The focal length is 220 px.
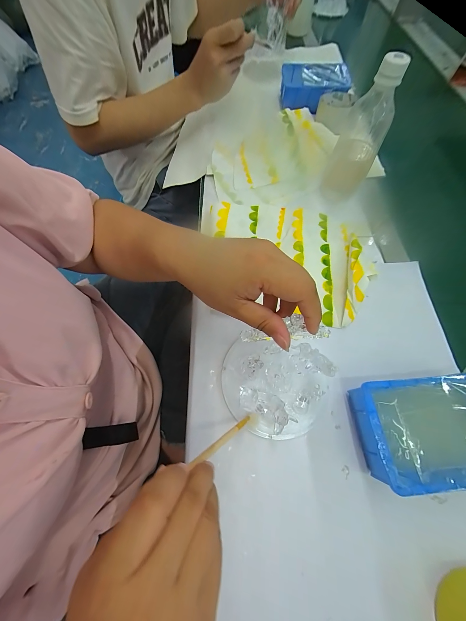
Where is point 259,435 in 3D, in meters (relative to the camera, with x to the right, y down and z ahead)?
(0.030, 0.142, 0.254)

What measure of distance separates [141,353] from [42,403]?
229 mm

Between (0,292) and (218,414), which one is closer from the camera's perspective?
(0,292)

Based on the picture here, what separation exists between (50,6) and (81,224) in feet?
1.167

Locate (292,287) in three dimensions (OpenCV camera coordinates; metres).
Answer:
(0.042, -0.016, 0.157)

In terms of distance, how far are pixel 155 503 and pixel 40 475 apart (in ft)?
0.380

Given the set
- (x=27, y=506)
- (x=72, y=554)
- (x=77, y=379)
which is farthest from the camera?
(x=72, y=554)

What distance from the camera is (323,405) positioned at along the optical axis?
0.874 feet

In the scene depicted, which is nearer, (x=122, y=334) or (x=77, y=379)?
(x=77, y=379)

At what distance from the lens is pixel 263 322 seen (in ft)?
0.586

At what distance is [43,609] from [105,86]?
787mm

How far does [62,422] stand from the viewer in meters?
0.190

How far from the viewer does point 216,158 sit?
0.455 m

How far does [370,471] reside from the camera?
0.796 feet

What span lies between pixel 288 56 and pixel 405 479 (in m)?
1.057

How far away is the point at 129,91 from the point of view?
1.487 ft

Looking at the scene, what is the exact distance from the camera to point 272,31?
0.538 meters

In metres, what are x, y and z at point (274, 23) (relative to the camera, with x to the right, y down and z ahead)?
(0.097, -0.670, 0.522)

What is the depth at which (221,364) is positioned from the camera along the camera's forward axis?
289 mm

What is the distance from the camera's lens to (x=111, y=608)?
0.099 meters

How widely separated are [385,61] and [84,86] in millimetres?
458

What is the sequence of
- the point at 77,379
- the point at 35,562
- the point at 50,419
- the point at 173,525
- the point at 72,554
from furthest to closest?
the point at 72,554 > the point at 35,562 > the point at 77,379 > the point at 50,419 > the point at 173,525

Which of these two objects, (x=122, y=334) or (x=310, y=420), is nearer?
(x=310, y=420)
